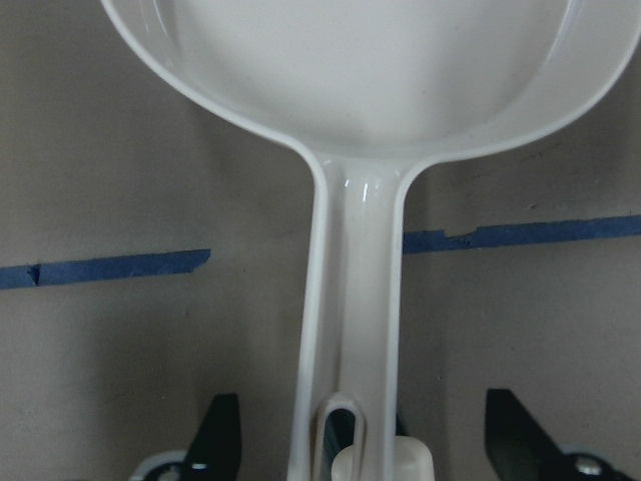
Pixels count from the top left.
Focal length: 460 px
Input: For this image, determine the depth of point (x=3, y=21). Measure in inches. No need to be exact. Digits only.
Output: 8
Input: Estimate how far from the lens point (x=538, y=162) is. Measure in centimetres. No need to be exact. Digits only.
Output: 22
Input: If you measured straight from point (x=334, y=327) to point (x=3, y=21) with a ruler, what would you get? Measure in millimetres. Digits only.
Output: 201
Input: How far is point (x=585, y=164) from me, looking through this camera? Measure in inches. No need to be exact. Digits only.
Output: 9
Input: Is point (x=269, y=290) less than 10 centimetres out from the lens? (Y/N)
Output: N.
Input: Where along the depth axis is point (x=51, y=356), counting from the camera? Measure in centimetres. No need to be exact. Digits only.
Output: 21
